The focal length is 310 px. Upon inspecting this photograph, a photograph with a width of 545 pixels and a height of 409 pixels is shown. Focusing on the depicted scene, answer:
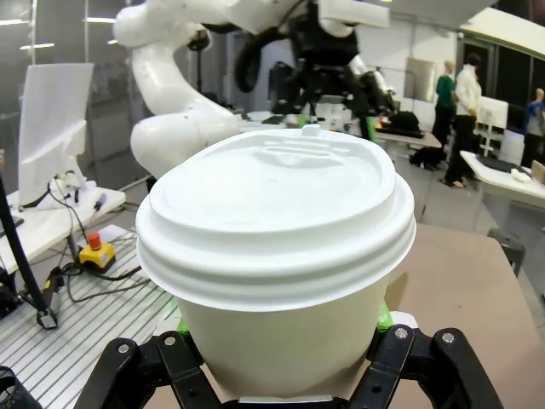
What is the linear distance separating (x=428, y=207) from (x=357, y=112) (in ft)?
10.36

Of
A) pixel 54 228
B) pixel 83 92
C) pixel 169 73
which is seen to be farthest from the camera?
pixel 83 92

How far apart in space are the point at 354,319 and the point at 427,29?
661.0cm

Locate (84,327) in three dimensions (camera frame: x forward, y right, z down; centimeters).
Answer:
(56.2, -41.1, 25.4)

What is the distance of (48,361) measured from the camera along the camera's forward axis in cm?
45.7

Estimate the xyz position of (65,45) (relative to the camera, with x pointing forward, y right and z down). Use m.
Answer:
(2.264, -2.048, -1.645)

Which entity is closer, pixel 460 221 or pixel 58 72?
pixel 58 72

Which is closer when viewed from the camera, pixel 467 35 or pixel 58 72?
pixel 58 72

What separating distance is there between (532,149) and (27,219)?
5.95 meters

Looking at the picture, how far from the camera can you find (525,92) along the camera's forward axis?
4.37 m

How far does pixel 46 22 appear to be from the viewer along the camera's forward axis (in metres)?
1.95

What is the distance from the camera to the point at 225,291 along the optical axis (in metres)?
0.07

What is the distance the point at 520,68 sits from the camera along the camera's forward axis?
423.8 centimetres

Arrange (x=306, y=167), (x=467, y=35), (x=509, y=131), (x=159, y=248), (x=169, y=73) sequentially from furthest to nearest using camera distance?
(x=467, y=35), (x=509, y=131), (x=169, y=73), (x=306, y=167), (x=159, y=248)

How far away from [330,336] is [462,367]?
4.7 centimetres

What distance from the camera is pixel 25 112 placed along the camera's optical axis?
0.54 m

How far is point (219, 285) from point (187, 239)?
0.045ft

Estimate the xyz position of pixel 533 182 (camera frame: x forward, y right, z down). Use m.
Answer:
(1.219, 1.387, -0.153)

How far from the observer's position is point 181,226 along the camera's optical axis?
74 mm

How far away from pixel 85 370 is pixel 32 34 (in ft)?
9.87

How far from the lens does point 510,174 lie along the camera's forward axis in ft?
4.31

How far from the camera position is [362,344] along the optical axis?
0.10 m
